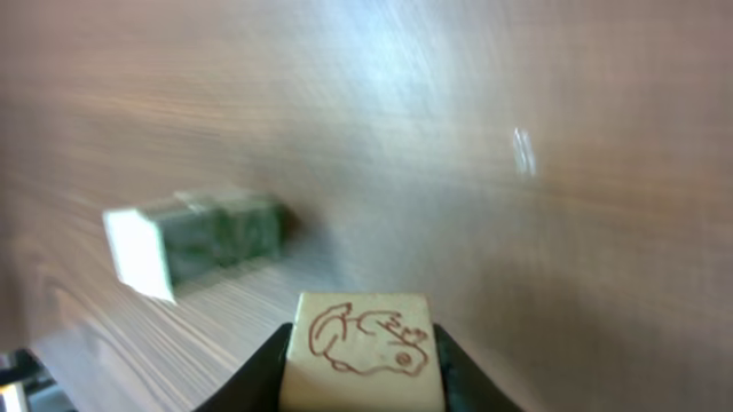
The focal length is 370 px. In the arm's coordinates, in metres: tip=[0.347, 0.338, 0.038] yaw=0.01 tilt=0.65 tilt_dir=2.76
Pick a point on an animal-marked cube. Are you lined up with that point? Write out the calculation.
Animal-marked cube: pixel (361, 341)
Where the gripper would land if it went straight down: (440, 281)
Gap right in the image ~ 0.009 m, ignoring height (the point only appears left of the landing spot because of the viewpoint)
Gap up in the image ~ 0.010 m, ignoring height (the point only appears below the landing spot because of the viewpoint)
Image right, in the arm's axes = (cos(yaw), sin(yaw)) = (cos(0.01), sin(0.01)) = (1.000, 0.010)
Image up, in the arm's axes = (-sin(yaw), cos(yaw)) = (-0.010, 1.000)
Move = gap right * image right + gap up * image up = 0.009 * (1.000, 0.010) + 0.010 * (-0.010, 1.000) = (0.009, 0.010) m
Target = tip + move = (0.347, 0.338) + (0.009, 0.010) = (0.356, 0.348) m
Distance to move = sqrt(0.009**2 + 0.010**2) = 0.013 m
Lined up (within 0.02 m)? 0.013 < 0.02, so yes
